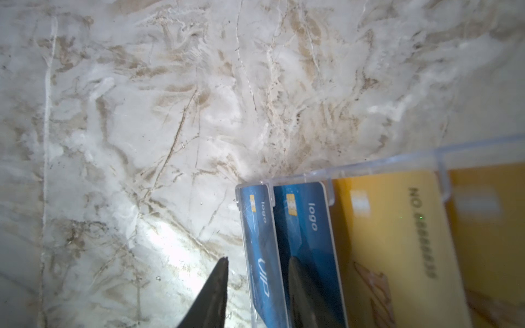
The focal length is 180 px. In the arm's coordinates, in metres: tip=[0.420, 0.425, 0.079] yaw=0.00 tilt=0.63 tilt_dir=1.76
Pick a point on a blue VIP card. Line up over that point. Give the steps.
Blue VIP card: at (265, 276)
Spot straight below the gripper: (261, 256)
Gap right in the image ≈ 0.002 m
Gap up in the image ≈ -0.011 m
Image right, in the arm's axes = (cos(yaw), sin(yaw)) = (cos(0.00), sin(0.00)) = (1.000, 0.000)
Image up, in the arm's axes = (-sin(yaw), cos(yaw)) = (0.000, 1.000)
Move = gap right × image right + gap up × image up = 0.002 × (1.000, 0.000) + (-0.011) × (0.000, 1.000) = (0.002, -0.011) m
Goal = tip + move = (0.420, 0.425) + (0.002, -0.011) = (0.422, 0.414) m
Length of the move = √(0.002² + (-0.011)²) = 0.011 m
Lined up before the move (within 0.02 m)? 0.011 < 0.02, so yes
